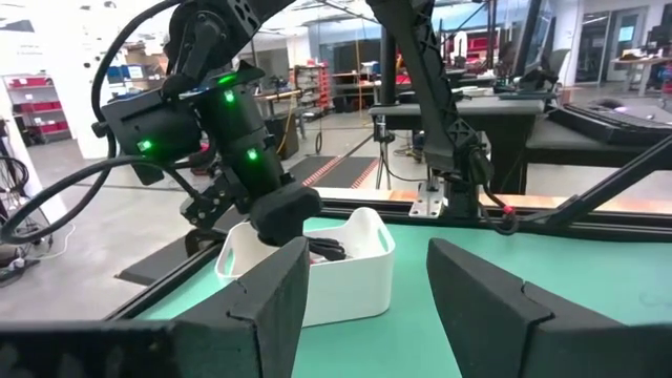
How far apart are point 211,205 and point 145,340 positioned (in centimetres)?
31.9

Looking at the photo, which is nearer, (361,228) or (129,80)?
(361,228)

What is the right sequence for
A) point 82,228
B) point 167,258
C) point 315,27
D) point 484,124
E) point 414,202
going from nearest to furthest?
point 414,202, point 484,124, point 167,258, point 82,228, point 315,27

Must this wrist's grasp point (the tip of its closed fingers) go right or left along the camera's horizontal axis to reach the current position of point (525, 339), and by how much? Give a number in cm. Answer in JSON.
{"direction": "right", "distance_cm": 2.3}

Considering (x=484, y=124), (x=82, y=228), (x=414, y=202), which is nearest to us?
(x=414, y=202)

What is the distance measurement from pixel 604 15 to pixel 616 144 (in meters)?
4.389

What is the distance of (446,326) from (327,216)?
555 mm

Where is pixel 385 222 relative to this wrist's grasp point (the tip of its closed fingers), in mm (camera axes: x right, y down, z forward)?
(72, 34, 491)

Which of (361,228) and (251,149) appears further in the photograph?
(361,228)

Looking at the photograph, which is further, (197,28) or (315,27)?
(315,27)

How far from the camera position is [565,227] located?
1.643 feet

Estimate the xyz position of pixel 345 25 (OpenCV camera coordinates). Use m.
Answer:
(0.096, -2.299, 4.676)

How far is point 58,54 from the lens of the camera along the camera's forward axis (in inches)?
174.16

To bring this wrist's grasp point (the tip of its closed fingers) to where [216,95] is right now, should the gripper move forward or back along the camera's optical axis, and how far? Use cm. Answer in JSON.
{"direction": "forward", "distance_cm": 20.4}

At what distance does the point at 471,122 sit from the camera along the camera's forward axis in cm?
86.4

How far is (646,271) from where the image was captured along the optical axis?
0.410 meters

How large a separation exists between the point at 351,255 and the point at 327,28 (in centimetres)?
485.5

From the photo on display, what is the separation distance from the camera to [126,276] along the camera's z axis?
2084mm

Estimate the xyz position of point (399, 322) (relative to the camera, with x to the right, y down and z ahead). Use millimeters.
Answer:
(66, 143, 372)

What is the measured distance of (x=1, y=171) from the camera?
98.15 inches

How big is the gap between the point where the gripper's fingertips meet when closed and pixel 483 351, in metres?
0.045

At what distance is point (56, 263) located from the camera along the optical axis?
2344 mm

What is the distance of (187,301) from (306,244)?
1.344 ft

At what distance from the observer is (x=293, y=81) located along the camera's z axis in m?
4.776

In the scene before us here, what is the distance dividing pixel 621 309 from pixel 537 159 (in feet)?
1.742

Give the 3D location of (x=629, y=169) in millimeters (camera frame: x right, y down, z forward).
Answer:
(391, -30, 452)

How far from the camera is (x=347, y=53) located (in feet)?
15.804
